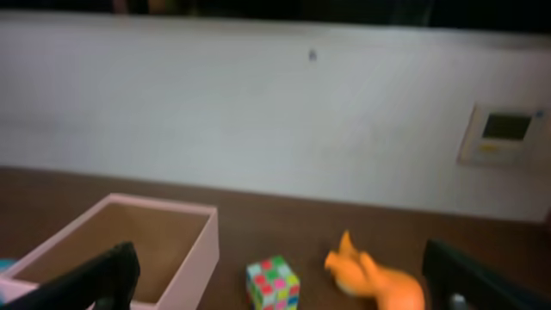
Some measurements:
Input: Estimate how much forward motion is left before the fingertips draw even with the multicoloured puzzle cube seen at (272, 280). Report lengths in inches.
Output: 7.7
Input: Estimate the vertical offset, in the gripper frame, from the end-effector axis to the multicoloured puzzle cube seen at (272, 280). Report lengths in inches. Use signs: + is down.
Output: 9.3
